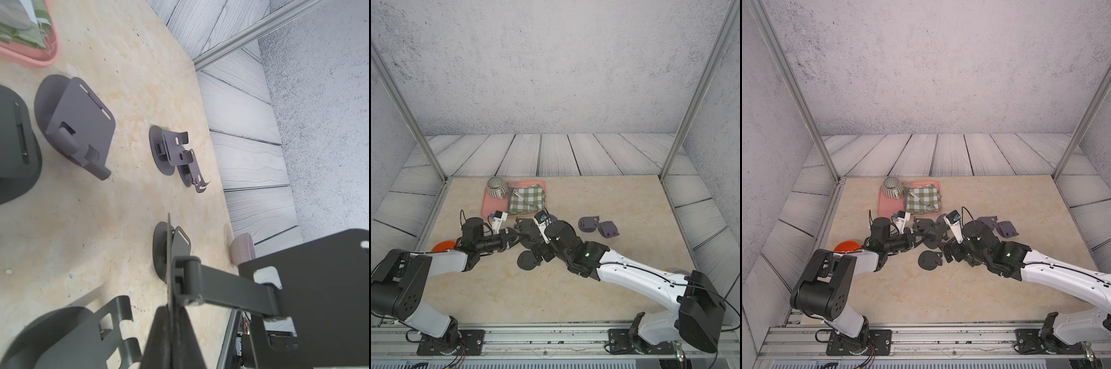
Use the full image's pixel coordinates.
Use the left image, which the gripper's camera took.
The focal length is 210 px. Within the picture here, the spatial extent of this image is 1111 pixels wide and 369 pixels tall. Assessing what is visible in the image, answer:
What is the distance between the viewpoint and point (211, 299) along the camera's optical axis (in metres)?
0.09

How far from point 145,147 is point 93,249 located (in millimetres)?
173

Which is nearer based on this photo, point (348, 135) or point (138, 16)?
point (138, 16)

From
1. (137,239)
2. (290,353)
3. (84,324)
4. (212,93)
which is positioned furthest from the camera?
(212,93)

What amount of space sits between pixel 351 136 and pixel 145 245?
685 millimetres

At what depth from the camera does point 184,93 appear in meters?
0.58

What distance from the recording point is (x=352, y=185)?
2.141ft

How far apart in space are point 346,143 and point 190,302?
2.464ft

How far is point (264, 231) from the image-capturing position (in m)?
0.74

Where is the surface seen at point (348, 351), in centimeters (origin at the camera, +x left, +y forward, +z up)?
(-7.8, 10.3, -7.5)

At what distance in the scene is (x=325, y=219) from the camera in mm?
679

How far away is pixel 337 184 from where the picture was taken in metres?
0.67

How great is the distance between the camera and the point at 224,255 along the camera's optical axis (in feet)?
1.95

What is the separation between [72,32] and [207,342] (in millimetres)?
473

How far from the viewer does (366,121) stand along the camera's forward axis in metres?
0.64

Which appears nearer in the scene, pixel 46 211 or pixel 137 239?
pixel 46 211

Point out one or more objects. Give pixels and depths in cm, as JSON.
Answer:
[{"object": "pale bowl", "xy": [243, 252], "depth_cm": 59.4}]

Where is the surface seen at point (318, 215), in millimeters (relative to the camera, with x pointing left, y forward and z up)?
(-412, 686, -93)
